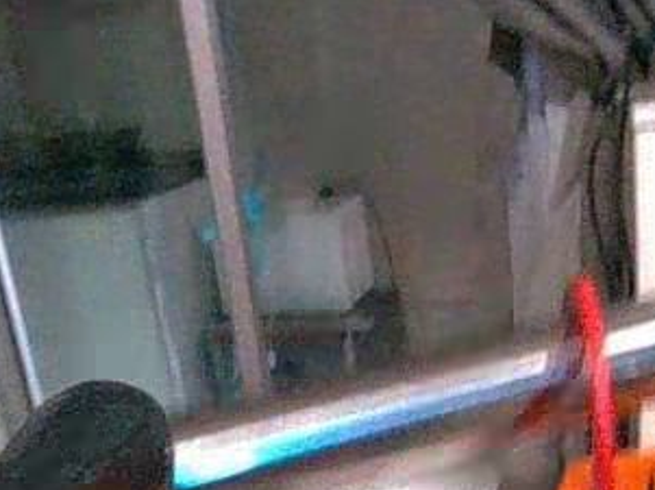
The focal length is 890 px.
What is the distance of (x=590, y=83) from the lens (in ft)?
3.625

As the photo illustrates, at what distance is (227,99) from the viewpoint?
1279mm

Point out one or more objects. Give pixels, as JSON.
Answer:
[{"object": "red hanger", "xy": [599, 441]}]

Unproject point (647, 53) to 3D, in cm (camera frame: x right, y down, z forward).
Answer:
(37.9, -22.6, 105.7)

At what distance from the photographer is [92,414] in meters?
0.088

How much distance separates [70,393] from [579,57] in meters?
1.092

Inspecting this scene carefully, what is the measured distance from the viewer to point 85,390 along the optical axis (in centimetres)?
9.4

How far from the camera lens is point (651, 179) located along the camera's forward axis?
82.9 cm

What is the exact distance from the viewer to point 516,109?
1163 millimetres

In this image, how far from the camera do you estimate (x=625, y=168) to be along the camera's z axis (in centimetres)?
86.6

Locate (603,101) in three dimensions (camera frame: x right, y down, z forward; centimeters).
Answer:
(34.0, -17.6, 109.6)

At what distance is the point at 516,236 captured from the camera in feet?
3.974
